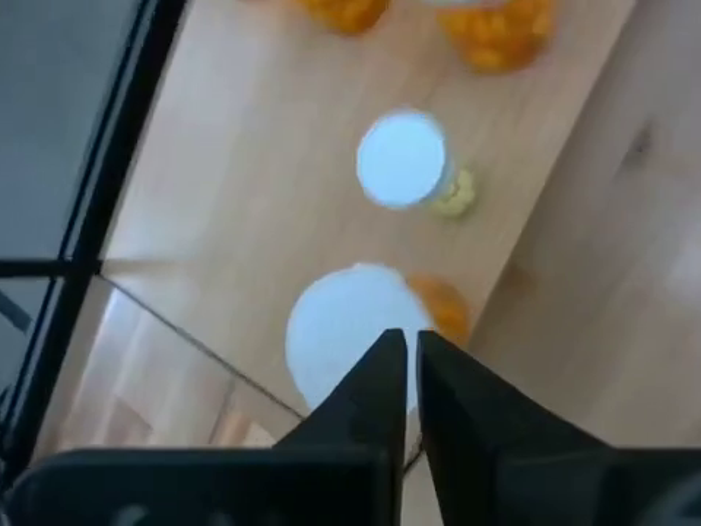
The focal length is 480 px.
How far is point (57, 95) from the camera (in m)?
1.740
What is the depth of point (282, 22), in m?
0.219
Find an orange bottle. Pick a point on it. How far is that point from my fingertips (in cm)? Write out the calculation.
Where the fingertips would meet: at (411, 350), depth ~ 11.0 cm
Orange bottle: at (498, 31), depth ~ 17.4 cm
Ahead = object depth - fingertip depth = 17.4 - 11.0 = 6.4 cm
Right of the fingertips ~ 3.8 cm
Down from the fingertips ~ -10.6 cm
Total distance = sqrt(ahead**2 + right**2 + down**2) = sqrt(6.4**2 + 3.8**2 + (-10.6)**2) = 13.0 cm
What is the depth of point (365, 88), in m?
0.203
